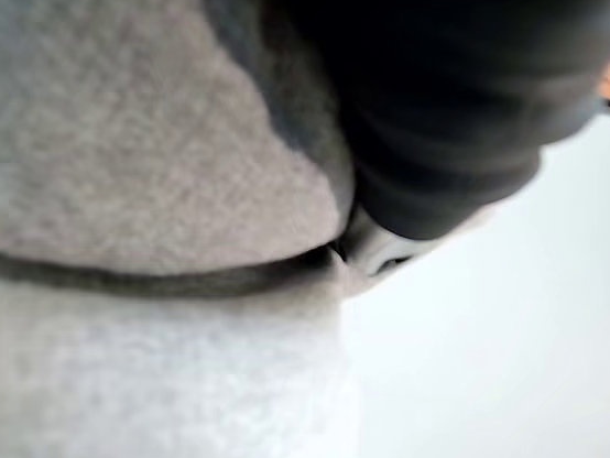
1. I need to know if the grey fabric at column 127, row 149 is closer than 1 inch to the camera.
Options: No | Yes
No
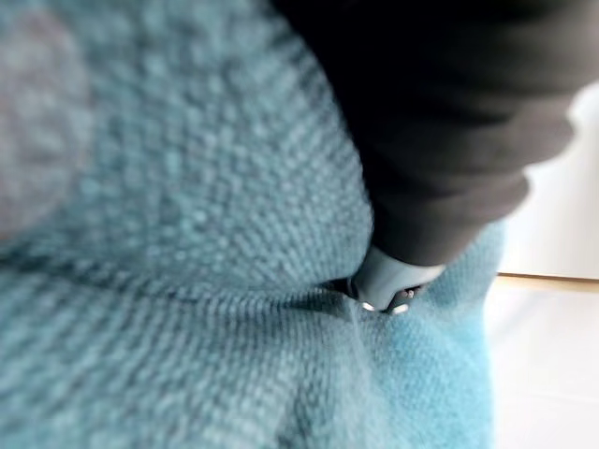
2. I need to know if the blue fabric at column 187, row 235 is closer than 1 inch to the camera.
Options: Yes | No
No
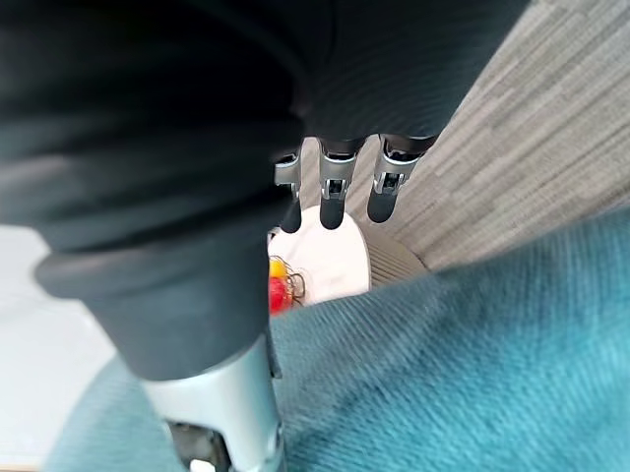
3. I need to know if the spot at pixel column 486, row 22 is closer than 1 inch to the camera.
Options: No | Yes
No
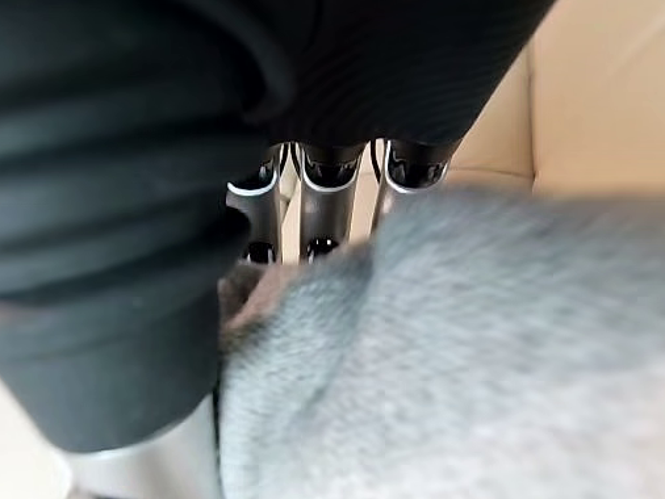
4. I need to know if the spot at pixel column 504, row 347 is closer than 4 inches to the camera.
Options: Yes | No
Yes
